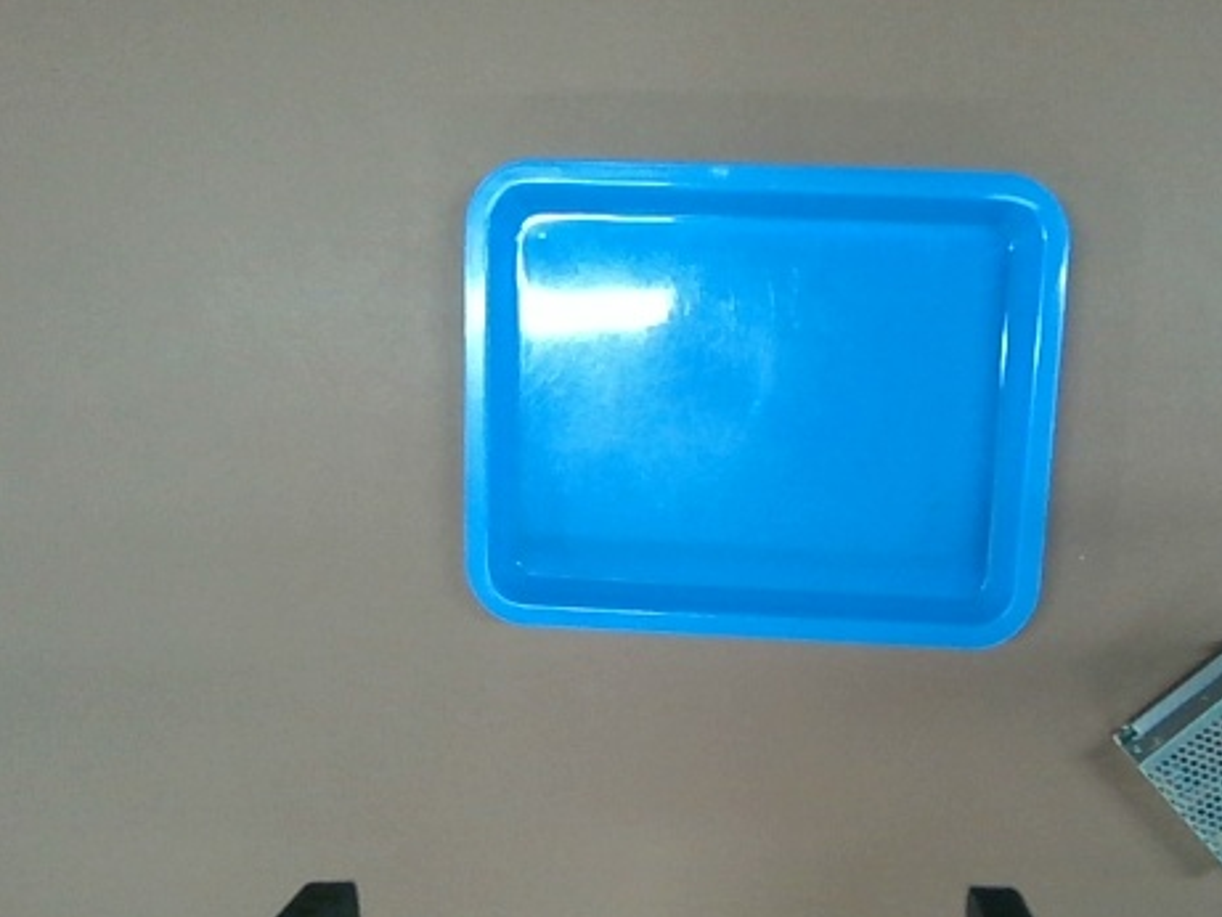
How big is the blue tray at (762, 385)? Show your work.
Actual span ≈ 33.1 cm
Opposite edges: (468, 395), (1053, 411)
Span in the image = √((1053 - 468)² + (411 - 395)²) = 585 px
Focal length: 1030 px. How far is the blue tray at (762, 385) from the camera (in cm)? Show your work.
Distance = focal length · actual span / span in the image = 1030 · 33.1 / 585 = 58.3 cm
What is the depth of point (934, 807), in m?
0.643
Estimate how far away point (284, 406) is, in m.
0.620
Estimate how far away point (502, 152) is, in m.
0.589
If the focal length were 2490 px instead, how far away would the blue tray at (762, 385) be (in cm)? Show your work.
Distance = focal length · actual span / span in the image = 2490 · 33.1 / 585 = 140.9 cm
